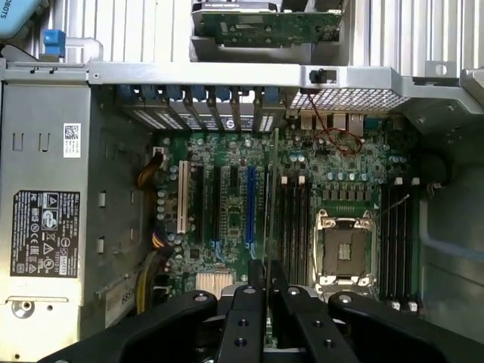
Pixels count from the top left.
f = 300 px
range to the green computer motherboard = 36.7 cm
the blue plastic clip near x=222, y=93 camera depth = 24.8 cm
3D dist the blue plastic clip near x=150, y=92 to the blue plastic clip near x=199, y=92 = 4.1 cm
